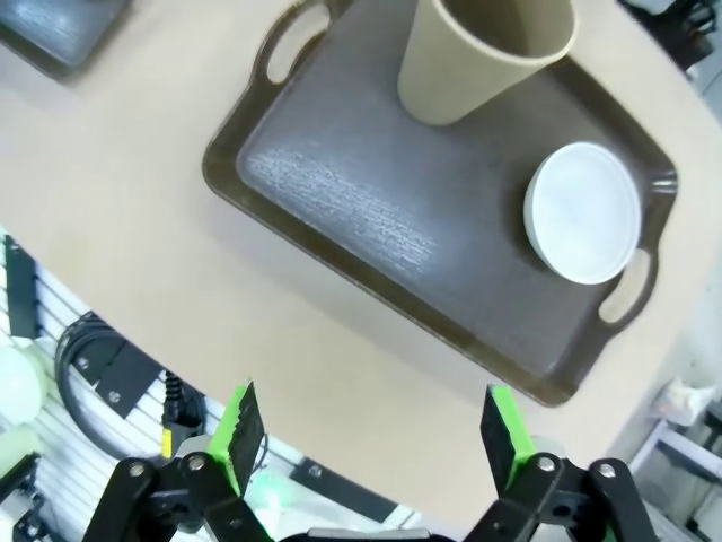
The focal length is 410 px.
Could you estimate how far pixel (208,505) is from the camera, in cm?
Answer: Approximately 8.0 cm.
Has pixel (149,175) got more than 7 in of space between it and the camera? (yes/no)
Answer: Yes
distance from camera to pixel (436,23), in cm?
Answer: Approximately 17.8 cm.
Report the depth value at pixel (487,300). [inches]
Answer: Somewhere near 13.9 in.
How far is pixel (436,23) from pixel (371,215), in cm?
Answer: The distance is about 17.8 cm.
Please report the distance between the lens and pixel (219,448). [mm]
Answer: Estimated at 105 mm.
